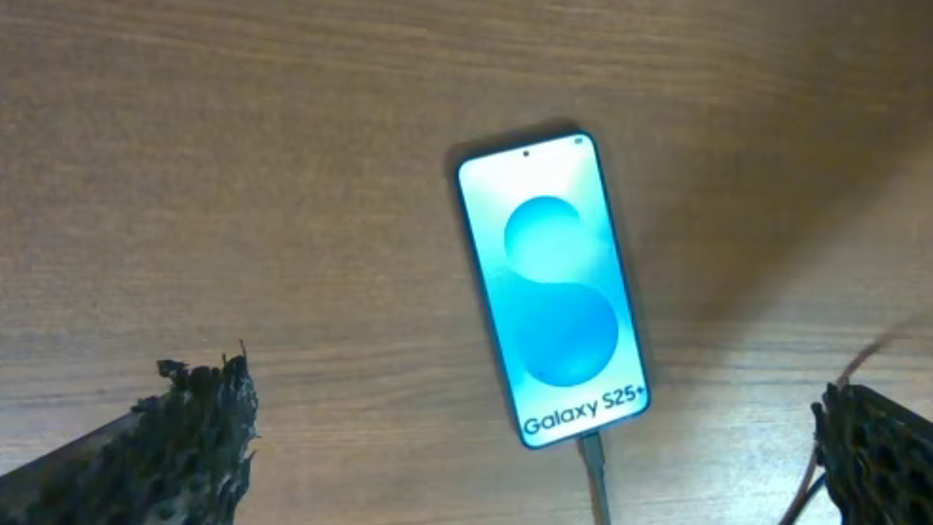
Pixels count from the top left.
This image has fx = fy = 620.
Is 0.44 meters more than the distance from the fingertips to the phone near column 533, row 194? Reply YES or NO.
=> YES.
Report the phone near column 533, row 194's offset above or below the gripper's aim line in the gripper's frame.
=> Down 0.066 meters.
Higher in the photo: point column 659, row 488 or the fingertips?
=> The fingertips.
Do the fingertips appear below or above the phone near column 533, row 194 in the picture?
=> Below.
